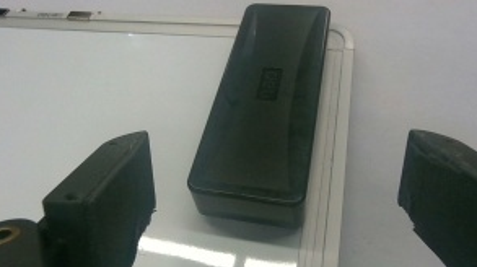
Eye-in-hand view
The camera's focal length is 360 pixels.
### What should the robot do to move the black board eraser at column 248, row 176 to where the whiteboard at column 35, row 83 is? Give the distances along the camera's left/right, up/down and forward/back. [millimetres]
Left: 143 millimeters, up: 57 millimeters and forward: 86 millimeters.

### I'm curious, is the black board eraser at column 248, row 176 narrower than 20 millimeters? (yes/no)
No.

